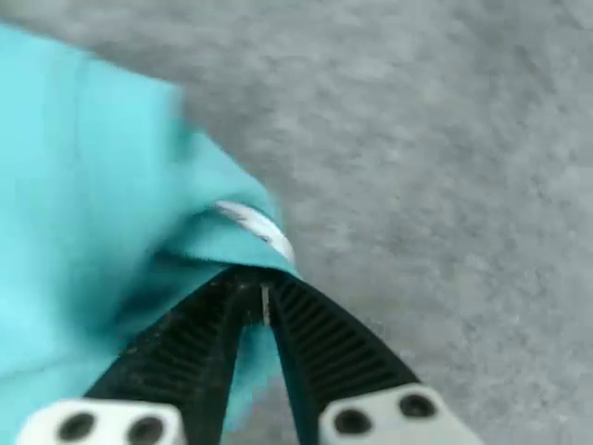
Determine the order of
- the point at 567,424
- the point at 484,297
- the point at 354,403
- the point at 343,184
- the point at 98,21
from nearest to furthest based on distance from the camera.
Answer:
the point at 354,403 < the point at 98,21 < the point at 343,184 < the point at 484,297 < the point at 567,424

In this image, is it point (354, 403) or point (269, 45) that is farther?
point (269, 45)

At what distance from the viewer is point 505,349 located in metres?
0.16

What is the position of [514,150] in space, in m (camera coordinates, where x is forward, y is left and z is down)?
(0.143, -0.075, -0.022)

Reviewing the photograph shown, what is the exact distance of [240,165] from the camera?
12.0 centimetres

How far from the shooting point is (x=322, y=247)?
5.19 inches

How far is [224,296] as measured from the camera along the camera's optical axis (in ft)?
0.37

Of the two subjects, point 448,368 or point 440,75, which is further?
point 448,368

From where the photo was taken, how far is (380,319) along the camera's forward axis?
0.469 feet

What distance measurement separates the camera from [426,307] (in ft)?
0.48

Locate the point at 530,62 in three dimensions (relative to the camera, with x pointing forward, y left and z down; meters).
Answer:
(0.137, -0.078, -0.050)

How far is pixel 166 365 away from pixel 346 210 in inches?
2.73

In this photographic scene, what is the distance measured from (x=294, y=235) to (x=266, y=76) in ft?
0.15

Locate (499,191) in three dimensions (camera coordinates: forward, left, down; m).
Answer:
(0.144, -0.071, -0.009)

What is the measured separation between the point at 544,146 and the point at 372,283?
7.6 cm

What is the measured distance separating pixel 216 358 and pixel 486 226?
104mm

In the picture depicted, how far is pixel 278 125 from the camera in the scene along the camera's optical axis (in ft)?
0.40

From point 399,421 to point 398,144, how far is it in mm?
83

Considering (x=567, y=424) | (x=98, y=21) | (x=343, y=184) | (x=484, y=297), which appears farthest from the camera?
(x=567, y=424)

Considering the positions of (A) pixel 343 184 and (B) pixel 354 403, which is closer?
(B) pixel 354 403

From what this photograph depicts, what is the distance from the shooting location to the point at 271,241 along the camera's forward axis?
12.5cm

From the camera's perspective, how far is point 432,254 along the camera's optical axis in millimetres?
143
